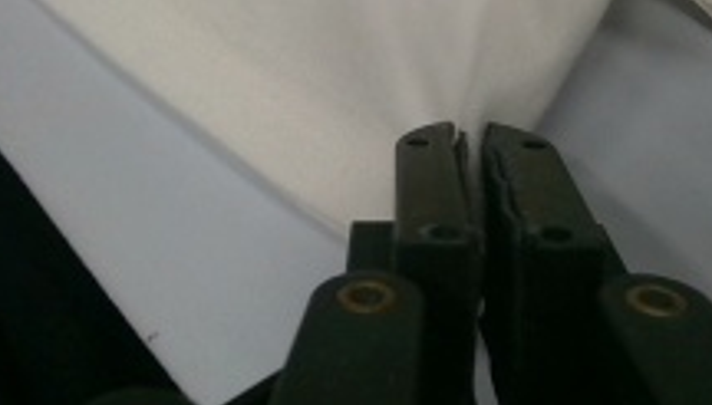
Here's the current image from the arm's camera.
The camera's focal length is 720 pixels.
Operator: Camera-to-spot at 163,182 range?
Robot: Roughly 120 mm.
Operator: Looking at this photo, what's the depth of the spot at 275,41?
Robot: Roughly 123 mm.
Operator: Give me the range from the camera to the spot at 252,232.
Robot: Roughly 110 mm.
Operator: How far back from the lens is the spot at 522,107?
Robot: Roughly 104 mm.
Operator: Which one is more in the foreground, the spot at 700,218 or the spot at 93,143?
Robot: The spot at 700,218.
Operator: How far is the spot at 522,107 away from the spot at 275,41?
Robot: Roughly 45 mm.
